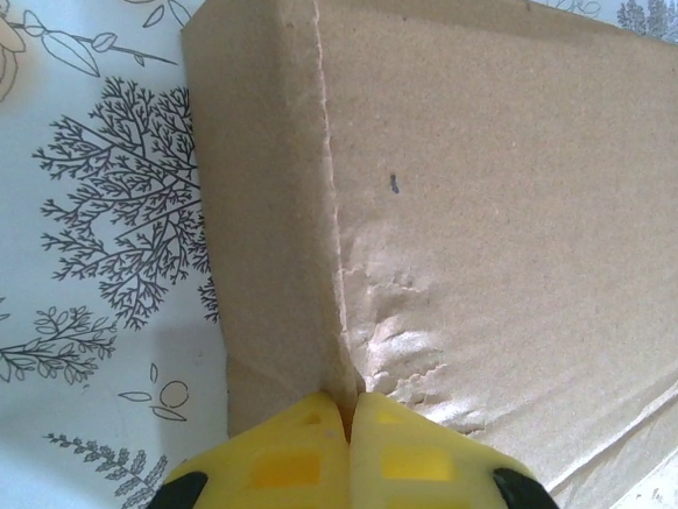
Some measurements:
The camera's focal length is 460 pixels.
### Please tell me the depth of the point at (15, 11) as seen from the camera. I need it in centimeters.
9.2 centimetres

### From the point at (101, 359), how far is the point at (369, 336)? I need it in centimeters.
6.4 centimetres

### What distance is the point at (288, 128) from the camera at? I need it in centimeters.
9.0 centimetres

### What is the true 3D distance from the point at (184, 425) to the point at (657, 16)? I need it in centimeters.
37.6 centimetres

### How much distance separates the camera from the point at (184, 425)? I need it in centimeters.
12.0 centimetres

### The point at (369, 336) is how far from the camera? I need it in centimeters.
10.8 centimetres

